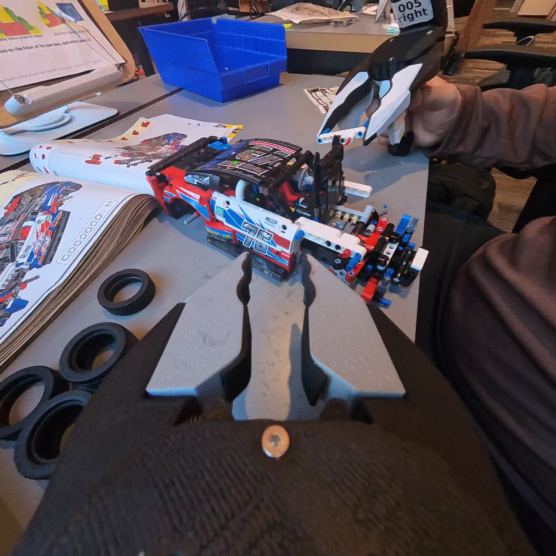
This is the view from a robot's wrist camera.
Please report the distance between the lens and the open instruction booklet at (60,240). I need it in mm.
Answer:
223
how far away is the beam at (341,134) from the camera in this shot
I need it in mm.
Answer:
248
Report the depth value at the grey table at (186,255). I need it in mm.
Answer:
241
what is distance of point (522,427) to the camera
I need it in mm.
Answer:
196
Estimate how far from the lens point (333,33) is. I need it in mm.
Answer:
564
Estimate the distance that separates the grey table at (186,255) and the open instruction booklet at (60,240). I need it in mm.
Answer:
115
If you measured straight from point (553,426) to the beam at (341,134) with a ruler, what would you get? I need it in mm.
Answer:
310
